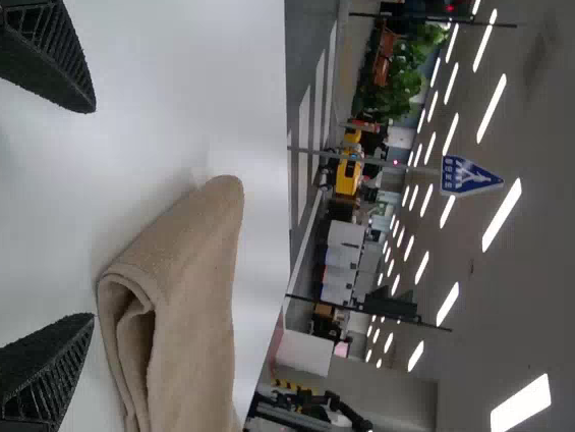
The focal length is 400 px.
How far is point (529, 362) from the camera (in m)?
3.732
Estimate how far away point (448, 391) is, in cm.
583.5
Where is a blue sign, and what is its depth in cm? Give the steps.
Pixel: (463, 177)
Opposite edges: (442, 175), (496, 175)
Apparent size = 496 − 442 = 54 px
True size ≈ 42.7 cm
Depth = focal length × true size ÷ apparent size = 400 × 42.7 ÷ 54 = 316.3 cm
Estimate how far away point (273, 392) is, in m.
3.482
